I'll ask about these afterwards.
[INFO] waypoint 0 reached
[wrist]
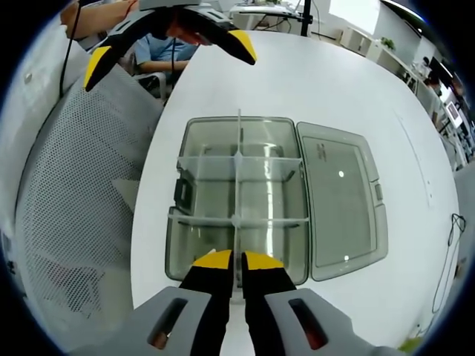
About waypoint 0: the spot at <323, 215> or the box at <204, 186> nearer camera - the spot at <323, 215>
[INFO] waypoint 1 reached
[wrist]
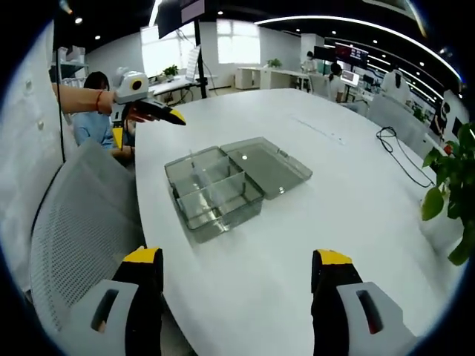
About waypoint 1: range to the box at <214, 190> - 23.5 cm
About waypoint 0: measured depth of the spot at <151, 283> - 13.5 cm
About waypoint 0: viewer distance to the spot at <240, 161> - 13.7 cm
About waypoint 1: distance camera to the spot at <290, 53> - 432.3 cm
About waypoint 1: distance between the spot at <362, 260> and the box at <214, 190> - 26.6 cm
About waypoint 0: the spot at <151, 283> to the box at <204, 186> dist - 13.9 cm
